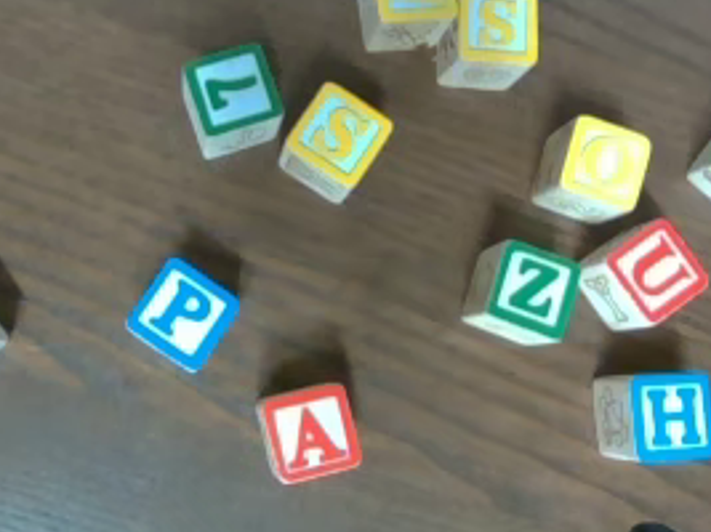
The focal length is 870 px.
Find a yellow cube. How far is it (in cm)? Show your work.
Position in the image: (336, 139)
Edge pixels: (309, 184), (362, 101)
Size in pixels = √((362 - 309)² + (184 - 101)²) = 98 px
Actual size ≈ 3.6 cm
Distance = focal length · actual size / size in pixels = 870 · 3.6 / 98 = 32.0 cm
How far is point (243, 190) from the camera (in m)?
0.340
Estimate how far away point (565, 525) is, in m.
0.331
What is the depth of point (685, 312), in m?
0.345
